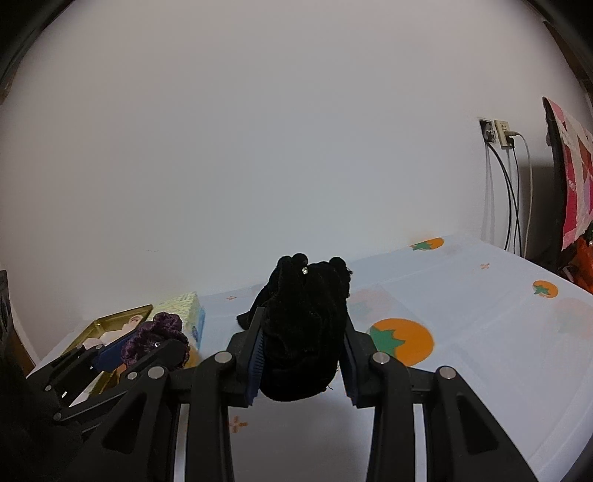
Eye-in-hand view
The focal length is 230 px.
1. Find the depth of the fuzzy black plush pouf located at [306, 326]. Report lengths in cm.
About 9.0 cm
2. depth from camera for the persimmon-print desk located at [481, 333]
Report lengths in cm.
About 18.2 cm
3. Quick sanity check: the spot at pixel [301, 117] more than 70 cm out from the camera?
No
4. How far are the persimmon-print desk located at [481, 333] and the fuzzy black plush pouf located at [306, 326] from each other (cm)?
About 23.0 cm
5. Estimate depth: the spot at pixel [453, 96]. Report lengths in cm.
About 37.0 cm
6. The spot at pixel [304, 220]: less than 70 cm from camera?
Yes
